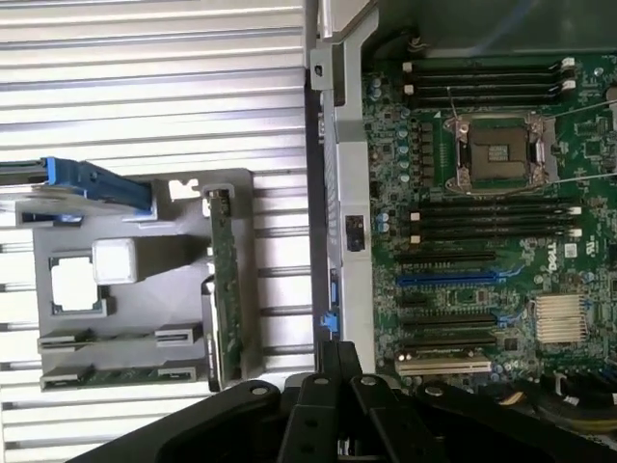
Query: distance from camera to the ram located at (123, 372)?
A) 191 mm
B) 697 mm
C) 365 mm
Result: C) 365 mm
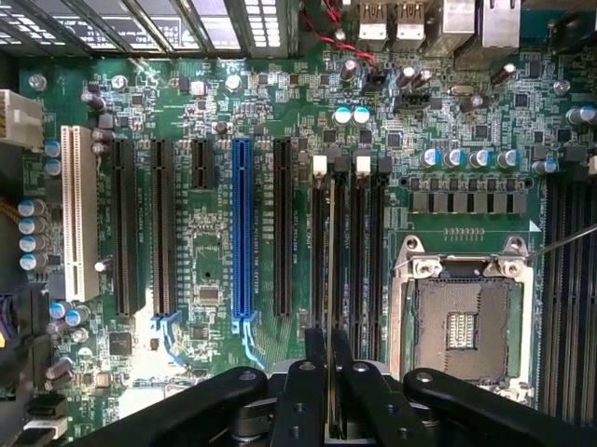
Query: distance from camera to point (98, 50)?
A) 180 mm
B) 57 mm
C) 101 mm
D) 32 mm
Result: A) 180 mm
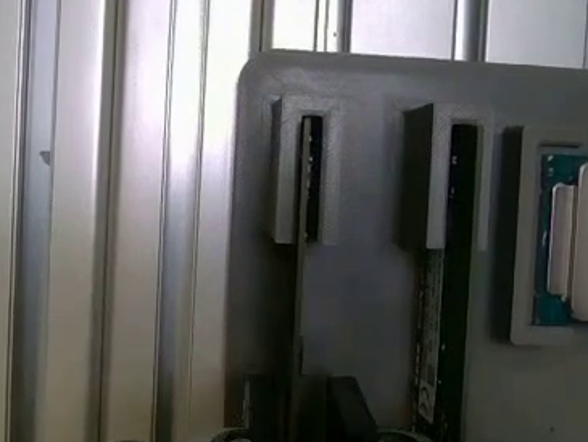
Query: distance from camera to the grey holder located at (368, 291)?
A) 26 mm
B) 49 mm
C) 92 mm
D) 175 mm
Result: D) 175 mm
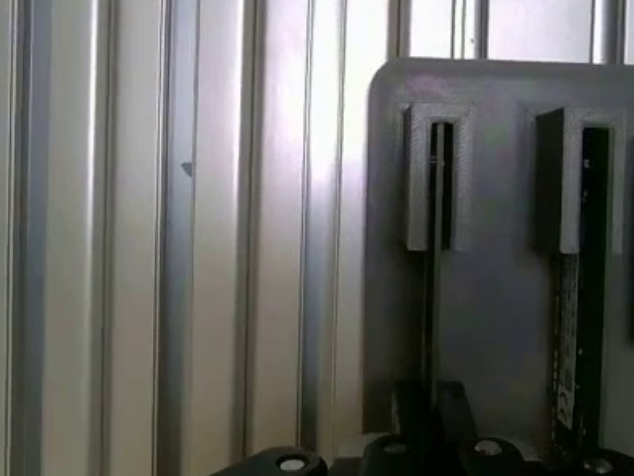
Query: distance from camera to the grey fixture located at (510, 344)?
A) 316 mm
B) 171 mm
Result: B) 171 mm
